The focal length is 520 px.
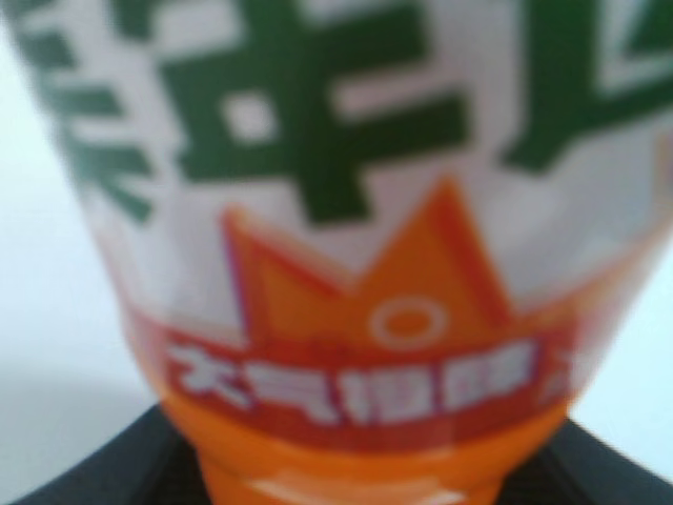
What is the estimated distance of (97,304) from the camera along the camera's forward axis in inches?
8.22

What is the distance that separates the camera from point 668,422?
0.186 m

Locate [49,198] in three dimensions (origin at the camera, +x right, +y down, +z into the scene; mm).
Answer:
(-138, -18, 251)

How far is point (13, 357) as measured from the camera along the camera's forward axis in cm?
19.2

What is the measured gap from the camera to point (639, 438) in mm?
183

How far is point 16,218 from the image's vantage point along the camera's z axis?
24.2cm

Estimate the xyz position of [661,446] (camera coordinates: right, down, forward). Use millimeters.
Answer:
(113, 73, 181)

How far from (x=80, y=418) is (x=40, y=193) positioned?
125 mm

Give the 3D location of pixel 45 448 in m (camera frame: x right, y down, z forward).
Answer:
(-0.095, 0.070, 0.170)

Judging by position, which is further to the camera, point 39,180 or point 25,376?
point 39,180

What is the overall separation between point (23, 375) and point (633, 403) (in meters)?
0.221

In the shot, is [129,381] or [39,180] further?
[39,180]

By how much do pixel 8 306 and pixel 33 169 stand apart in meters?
0.089

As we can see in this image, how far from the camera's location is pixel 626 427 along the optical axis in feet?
0.609

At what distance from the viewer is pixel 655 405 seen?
0.625 feet

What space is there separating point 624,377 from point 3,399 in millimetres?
225

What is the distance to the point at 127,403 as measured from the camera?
18.4cm

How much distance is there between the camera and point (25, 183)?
25.8 centimetres

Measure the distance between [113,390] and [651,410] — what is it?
0.638ft
